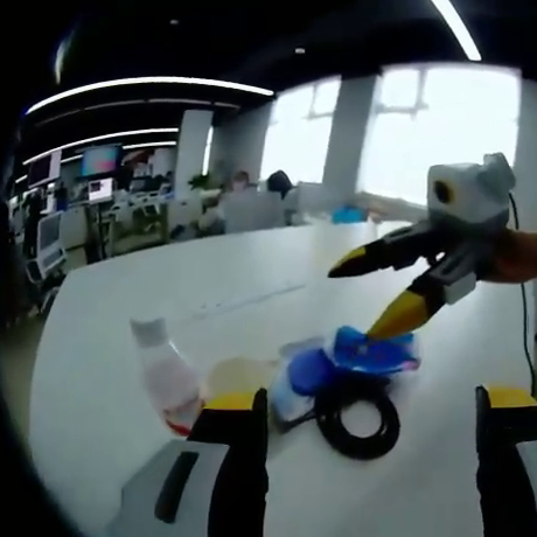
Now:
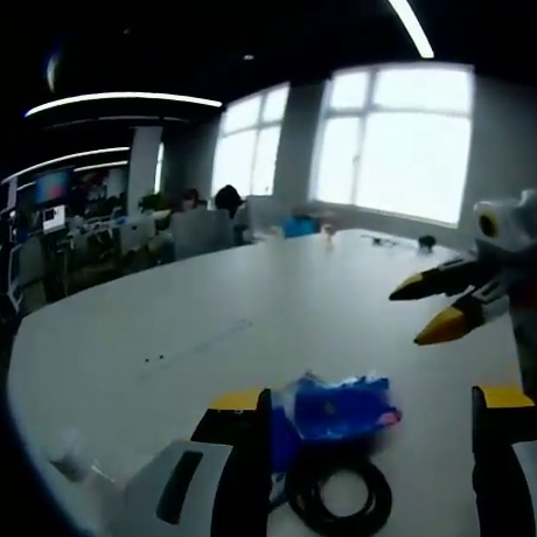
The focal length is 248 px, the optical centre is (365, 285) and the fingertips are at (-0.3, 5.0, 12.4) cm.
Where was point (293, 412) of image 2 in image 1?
[332, 349]
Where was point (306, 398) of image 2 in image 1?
[343, 342]
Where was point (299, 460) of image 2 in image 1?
[328, 387]
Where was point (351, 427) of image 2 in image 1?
[377, 366]
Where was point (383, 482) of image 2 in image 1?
[394, 415]
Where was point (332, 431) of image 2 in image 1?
[360, 366]
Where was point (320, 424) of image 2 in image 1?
[352, 360]
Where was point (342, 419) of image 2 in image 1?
[370, 359]
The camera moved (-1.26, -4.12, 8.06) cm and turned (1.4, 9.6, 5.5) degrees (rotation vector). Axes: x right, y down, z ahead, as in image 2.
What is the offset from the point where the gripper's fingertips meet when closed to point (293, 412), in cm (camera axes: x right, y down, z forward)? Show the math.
In image 1: (332, 349)
Lens distortion: too large to triangulate
Depth ~ 24.6 cm
Right of the camera ~ -8.1 cm
Down from the camera ~ 14.4 cm
From the fingertips = (right, down, depth) - fingertips = (-8.1, 14.4, 24.6) - (-0.3, 5.0, 12.4) = (-7.8, 9.4, 12.2) cm
Between the fingers? no
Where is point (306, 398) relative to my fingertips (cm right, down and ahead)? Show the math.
In image 1: (343, 342)
Lens distortion: too large to triangulate
Depth ~ 25.2 cm
Right of the camera ~ -6.6 cm
Down from the camera ~ 12.7 cm
From the fingertips = (right, down, depth) - fingertips = (-6.6, 12.7, 25.2) - (-0.3, 5.0, 12.4) = (-6.3, 7.7, 12.8) cm
Between the fingers? no
